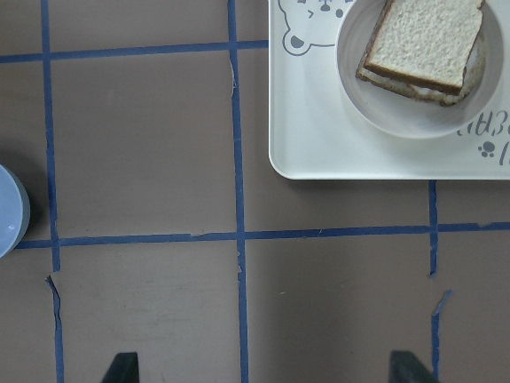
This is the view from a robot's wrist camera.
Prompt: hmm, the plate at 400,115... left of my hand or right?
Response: right

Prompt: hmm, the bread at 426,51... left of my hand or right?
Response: right

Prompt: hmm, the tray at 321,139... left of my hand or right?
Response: right

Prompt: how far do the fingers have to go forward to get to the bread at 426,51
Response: 33.5 cm

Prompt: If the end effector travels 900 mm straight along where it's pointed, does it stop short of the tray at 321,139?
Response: no

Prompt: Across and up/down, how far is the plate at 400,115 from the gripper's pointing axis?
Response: right 19.8 cm; up 14.0 cm

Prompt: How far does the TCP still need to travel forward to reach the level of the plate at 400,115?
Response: 37.1 cm

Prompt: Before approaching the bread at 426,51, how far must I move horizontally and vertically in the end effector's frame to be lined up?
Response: right 21.0 cm; up 20.8 cm

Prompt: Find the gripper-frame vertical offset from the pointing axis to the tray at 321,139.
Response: up 11.0 cm

